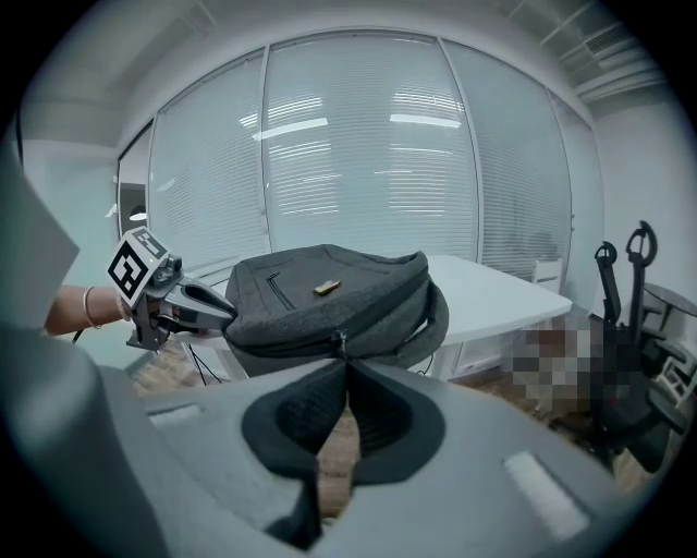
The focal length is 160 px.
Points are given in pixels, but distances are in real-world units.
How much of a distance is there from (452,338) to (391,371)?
15.8 centimetres

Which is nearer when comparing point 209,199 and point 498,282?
point 498,282

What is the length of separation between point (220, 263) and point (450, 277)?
81.8cm

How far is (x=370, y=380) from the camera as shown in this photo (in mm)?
80

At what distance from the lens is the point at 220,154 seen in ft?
2.134

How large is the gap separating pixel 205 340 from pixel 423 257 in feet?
1.182

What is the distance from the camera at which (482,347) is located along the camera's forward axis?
0.965 m

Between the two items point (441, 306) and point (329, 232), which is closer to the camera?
point (441, 306)

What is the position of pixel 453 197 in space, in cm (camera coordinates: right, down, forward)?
(52.7, -40.9, 69.8)

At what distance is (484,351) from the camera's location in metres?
0.972

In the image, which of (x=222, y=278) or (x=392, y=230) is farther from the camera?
(x=392, y=230)

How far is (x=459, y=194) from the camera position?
0.689 metres

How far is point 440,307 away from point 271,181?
893 mm

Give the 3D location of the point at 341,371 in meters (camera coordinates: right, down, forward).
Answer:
(-0.005, 0.058, 0.095)

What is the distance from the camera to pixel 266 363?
14.4 centimetres

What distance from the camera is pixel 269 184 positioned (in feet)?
2.330

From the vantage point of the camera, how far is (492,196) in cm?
66.8
